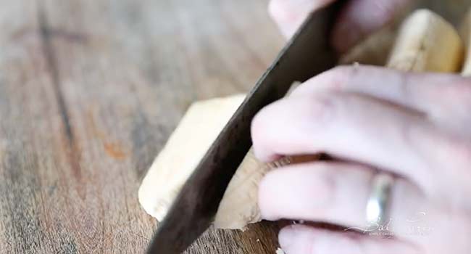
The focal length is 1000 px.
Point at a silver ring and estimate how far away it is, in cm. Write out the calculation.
Position in the image: (380, 199)
Edge pixels: (374, 224), (385, 173)
Size in the image = √((385 − 374)² + (224 − 173)²) = 52 px
Real size ≈ 1.8 cm
Distance from the camera = focal length × real size / size in the image = 1000 × 1.8 / 52 = 34.6 cm
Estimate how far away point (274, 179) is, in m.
0.37
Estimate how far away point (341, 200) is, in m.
0.35
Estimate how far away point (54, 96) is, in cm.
48.5
